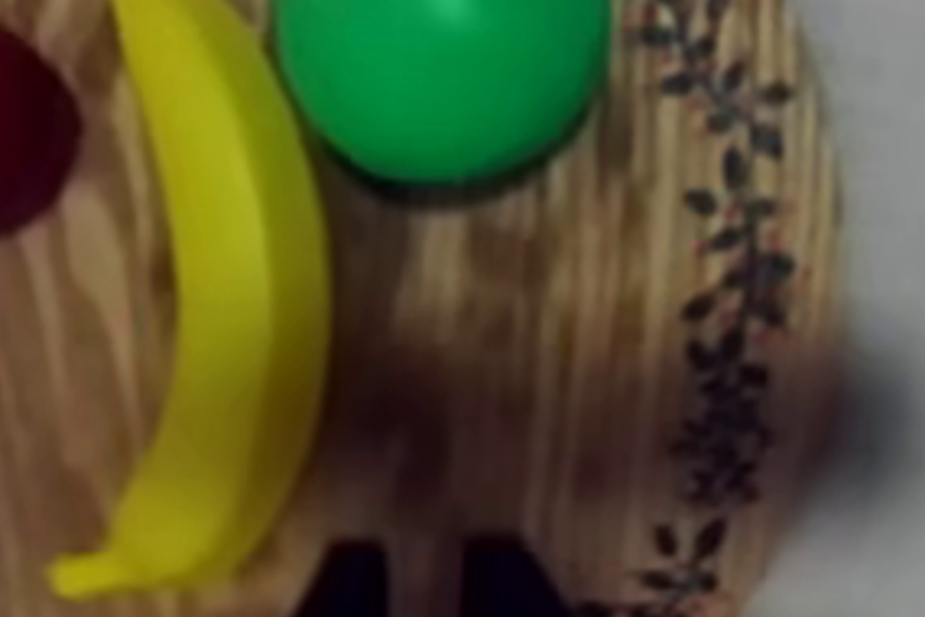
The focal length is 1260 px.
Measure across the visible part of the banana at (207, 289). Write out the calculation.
Real span ~ 13.3 cm
Opposite edges: (179, 584), (235, 12)
Span in the image = sqrt((235 - 179)**2 + (584 - 12)**2) = 575 px
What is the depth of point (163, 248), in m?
0.31
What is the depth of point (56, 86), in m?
0.29
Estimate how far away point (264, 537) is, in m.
0.32
